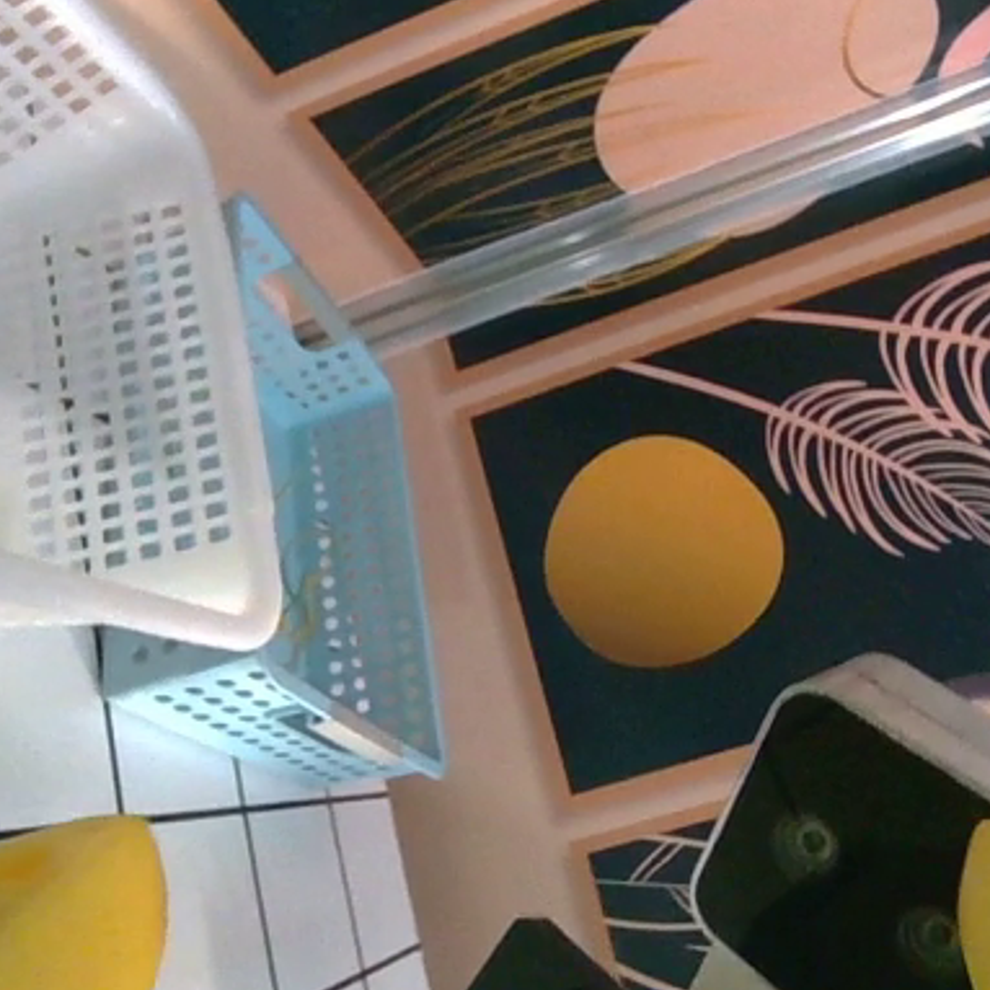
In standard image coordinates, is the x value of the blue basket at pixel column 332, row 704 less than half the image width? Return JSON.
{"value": "yes"}
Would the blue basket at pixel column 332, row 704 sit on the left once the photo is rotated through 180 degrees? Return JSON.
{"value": "no"}
